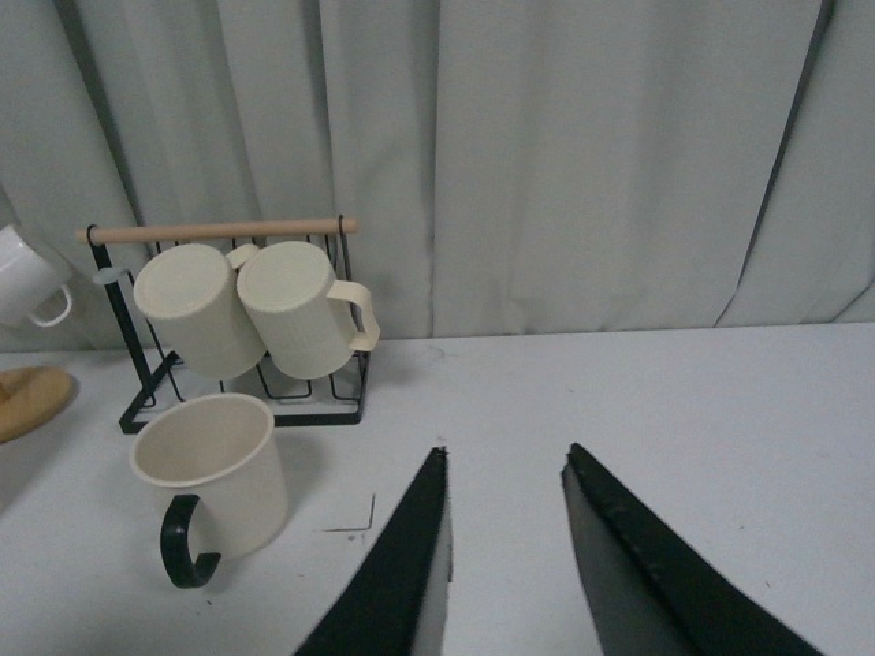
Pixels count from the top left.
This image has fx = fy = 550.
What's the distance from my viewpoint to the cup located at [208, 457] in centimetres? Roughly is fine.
42 cm.

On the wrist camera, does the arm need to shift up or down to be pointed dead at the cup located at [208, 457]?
Down.

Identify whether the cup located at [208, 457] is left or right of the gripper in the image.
Left.

